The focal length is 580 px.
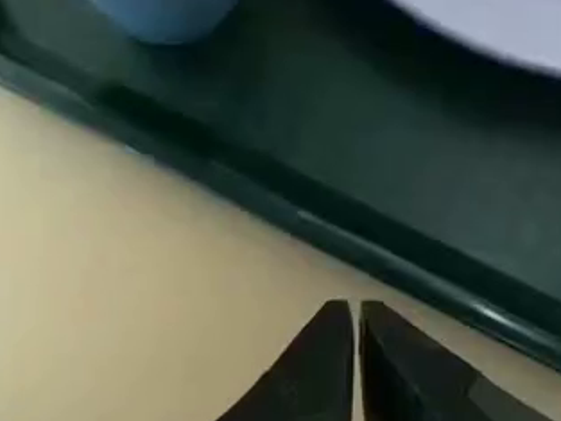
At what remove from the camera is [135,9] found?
0.198 m

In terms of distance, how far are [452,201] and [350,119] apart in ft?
0.159

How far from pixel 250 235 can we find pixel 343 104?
61mm

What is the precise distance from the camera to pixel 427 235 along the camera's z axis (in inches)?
8.12

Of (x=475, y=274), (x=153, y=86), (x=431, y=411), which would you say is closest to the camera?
(x=431, y=411)

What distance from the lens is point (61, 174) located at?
0.239 m

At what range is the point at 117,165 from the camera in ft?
0.765

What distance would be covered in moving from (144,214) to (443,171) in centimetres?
11.5

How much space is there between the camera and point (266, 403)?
6.6 centimetres

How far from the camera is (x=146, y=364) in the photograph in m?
0.220

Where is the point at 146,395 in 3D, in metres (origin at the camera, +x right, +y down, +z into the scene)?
(-0.050, 0.070, 0.219)

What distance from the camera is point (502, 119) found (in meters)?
0.210

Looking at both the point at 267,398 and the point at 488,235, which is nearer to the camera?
the point at 267,398

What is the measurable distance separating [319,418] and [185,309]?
0.164 m

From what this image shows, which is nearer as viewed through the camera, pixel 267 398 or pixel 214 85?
pixel 267 398

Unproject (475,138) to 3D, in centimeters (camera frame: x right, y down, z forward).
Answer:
(7.2, -2.6, 21.1)

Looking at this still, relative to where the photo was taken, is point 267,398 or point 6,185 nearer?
point 267,398

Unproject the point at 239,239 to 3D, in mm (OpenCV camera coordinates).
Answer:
(-15, 11, 220)

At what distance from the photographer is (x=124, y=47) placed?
0.233m

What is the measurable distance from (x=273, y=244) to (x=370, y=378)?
0.130 m

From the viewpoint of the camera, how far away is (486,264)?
0.202 m

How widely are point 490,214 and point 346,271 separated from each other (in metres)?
0.056

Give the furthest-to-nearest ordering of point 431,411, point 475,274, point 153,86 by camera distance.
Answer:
point 153,86
point 475,274
point 431,411
